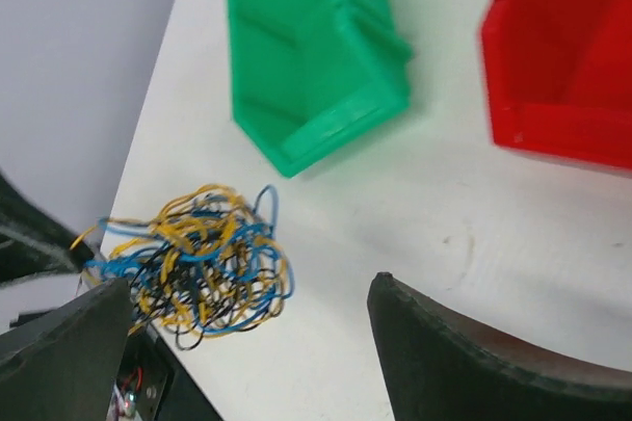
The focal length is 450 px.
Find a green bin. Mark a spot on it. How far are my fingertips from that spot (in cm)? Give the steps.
Where the fingertips would meet: at (249, 284), depth ≈ 14.9 cm
Green bin: at (321, 55), depth ≈ 40.4 cm
Forward = object depth - fingertip depth = 40.4 - 14.9 = 25.5 cm
Right of the fingertips ≈ 6.3 cm
Down from the fingertips ≈ -17.6 cm
Distance = sqrt(forward^2 + right^2 + down^2) = sqrt(25.5^2 + 6.3^2 + (-17.6)^2) = 31.6 cm
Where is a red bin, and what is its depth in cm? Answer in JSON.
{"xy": [587, 36], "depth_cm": 23.1}
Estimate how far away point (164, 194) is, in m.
0.618
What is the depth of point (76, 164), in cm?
77.1
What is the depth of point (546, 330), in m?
0.229
